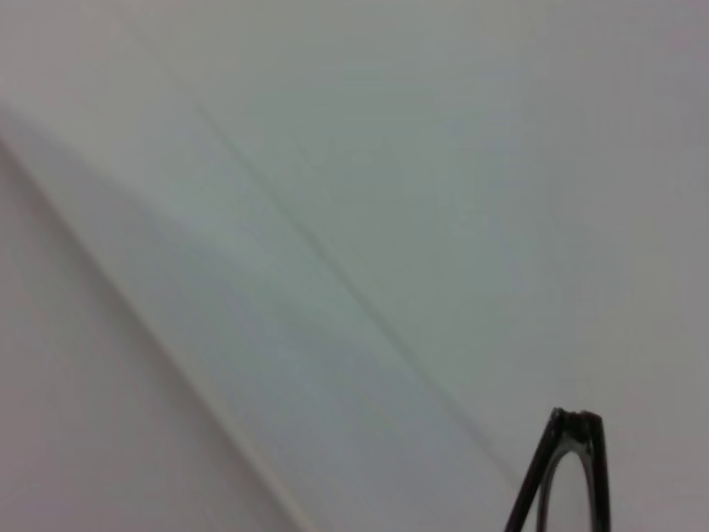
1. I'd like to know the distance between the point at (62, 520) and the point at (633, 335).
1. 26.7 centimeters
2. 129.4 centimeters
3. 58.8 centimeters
3
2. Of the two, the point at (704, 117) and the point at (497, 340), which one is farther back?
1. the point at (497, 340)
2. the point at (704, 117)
1
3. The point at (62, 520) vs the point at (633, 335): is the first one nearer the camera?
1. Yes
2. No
2
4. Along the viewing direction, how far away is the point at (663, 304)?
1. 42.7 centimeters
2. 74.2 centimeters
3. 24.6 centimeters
1
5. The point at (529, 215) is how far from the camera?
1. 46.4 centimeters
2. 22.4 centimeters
1
